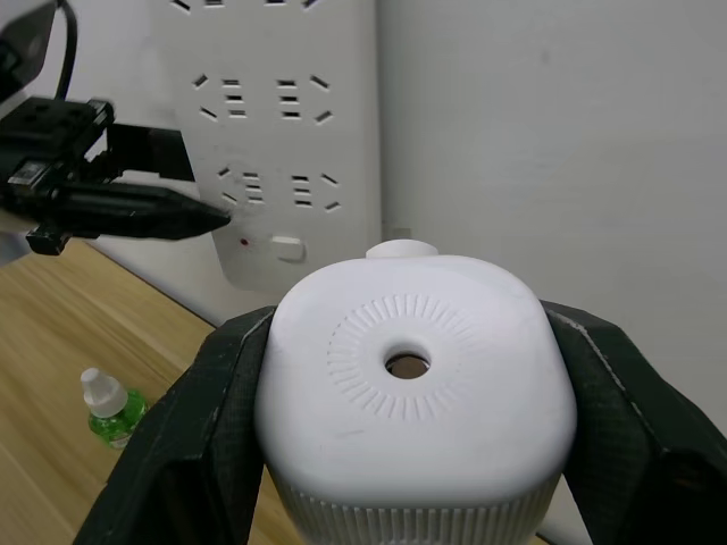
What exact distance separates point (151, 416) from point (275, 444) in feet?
0.07

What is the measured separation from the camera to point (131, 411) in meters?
0.36

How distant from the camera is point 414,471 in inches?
2.59

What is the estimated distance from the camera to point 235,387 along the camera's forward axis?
2.76 inches

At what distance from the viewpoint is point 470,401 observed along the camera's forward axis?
0.07 m

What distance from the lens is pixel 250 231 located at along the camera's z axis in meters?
0.23

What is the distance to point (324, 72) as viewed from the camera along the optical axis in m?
0.18

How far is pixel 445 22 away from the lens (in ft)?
0.57

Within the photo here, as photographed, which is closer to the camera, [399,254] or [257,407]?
[257,407]

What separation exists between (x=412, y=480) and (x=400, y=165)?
175 millimetres

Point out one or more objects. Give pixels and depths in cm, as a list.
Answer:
- mosquito repellent heater (408,387): 7.7 cm

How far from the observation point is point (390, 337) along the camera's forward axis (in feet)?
0.28

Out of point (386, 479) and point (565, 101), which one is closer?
point (386, 479)

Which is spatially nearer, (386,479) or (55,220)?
(386,479)

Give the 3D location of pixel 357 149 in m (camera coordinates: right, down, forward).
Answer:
(-0.001, -0.052, 0.193)

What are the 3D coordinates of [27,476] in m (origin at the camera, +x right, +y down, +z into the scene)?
(-0.272, 0.168, 0.366)

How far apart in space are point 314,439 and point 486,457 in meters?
0.03
